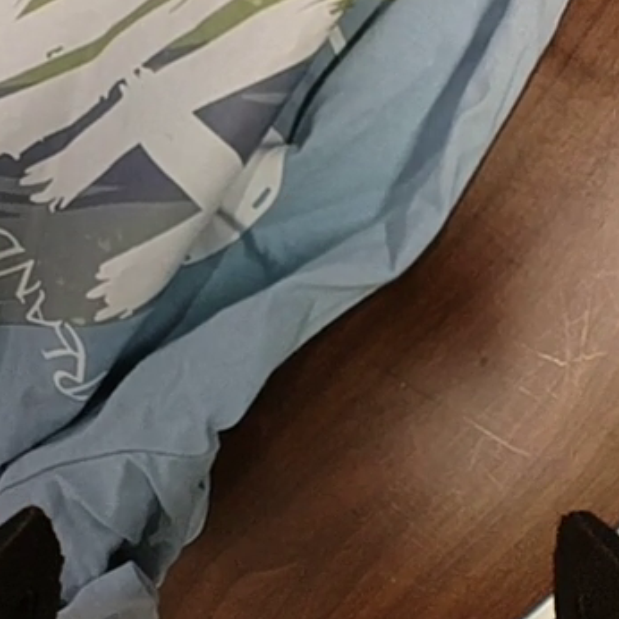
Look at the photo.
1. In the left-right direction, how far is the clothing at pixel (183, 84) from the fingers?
Left by 1.4 in.
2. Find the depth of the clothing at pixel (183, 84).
6.6 in.
